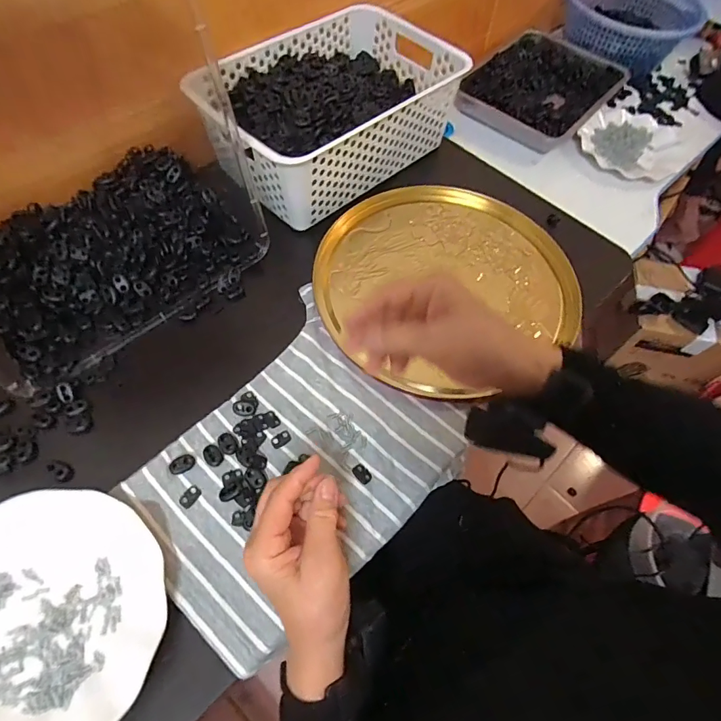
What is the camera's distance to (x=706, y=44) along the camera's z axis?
940mm

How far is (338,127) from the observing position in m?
0.506

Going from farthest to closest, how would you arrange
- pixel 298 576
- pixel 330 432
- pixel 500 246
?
pixel 500 246
pixel 330 432
pixel 298 576

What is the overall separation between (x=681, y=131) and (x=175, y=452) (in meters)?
1.056

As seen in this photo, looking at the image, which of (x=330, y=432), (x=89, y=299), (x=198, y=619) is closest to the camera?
(x=198, y=619)

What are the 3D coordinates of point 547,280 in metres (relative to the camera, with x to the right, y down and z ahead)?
(0.221, -0.095, 0.515)

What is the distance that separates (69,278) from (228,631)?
378mm

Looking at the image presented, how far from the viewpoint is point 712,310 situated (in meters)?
1.045

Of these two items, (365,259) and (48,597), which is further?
(365,259)

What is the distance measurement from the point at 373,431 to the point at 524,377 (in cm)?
16.4

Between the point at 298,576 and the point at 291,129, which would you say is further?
the point at 291,129

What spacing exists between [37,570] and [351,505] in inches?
10.06

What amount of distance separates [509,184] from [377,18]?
0.292 metres

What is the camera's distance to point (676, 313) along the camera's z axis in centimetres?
107.6

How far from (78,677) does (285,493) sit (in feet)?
0.646

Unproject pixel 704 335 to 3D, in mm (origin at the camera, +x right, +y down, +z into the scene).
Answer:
(828, -59, 1052)

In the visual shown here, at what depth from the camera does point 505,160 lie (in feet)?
2.685

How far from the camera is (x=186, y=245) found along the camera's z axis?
0.492 metres

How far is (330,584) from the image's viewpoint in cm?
29.6

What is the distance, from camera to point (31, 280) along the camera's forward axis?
446mm

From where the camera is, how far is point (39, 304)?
445 millimetres

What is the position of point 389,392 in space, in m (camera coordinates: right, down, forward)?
(0.029, 0.032, 0.437)

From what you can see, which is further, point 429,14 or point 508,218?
point 429,14
